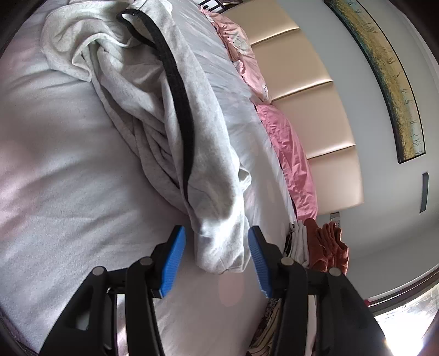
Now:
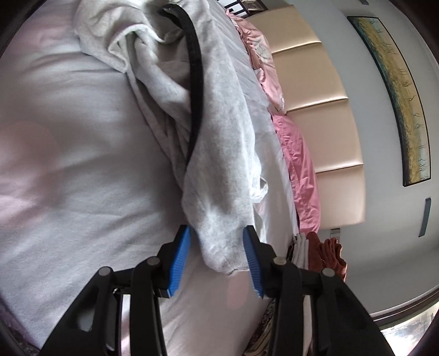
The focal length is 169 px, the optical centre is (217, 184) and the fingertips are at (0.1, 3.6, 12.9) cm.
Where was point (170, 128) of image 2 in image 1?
[137, 127]
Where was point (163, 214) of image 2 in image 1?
[137, 213]
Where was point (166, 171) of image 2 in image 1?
[137, 169]
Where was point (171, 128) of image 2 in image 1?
[138, 128]
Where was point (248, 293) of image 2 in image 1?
[245, 289]
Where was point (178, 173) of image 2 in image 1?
[148, 171]
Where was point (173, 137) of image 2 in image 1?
[141, 136]
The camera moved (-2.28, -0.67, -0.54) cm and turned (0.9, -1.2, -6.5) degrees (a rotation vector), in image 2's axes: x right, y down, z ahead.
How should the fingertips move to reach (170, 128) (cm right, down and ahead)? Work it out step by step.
Match in image 1: (137, 127)
Lens distortion: too large to triangulate
Estimated depth ~ 15.2 cm
Right of the camera ~ -4.5 cm
Down from the camera ~ -5.5 cm
From the fingertips = (right, down, depth) - fingertips = (-4.5, -5.5, 15.2) - (0.1, 3.6, 12.9) = (-4.6, -9.1, 2.3) cm
Between the fingers? no
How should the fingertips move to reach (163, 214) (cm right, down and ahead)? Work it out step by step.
Match in image 1: (137, 213)
Lens distortion: too large to triangulate
Estimated depth ~ 14.0 cm
Right of the camera ~ -4.7 cm
Down from the camera ~ 2.6 cm
From the fingertips = (right, down, depth) - fingertips = (-4.7, 2.6, 14.0) - (0.1, 3.6, 12.9) = (-4.8, -1.0, 1.1) cm
Between the fingers? maybe
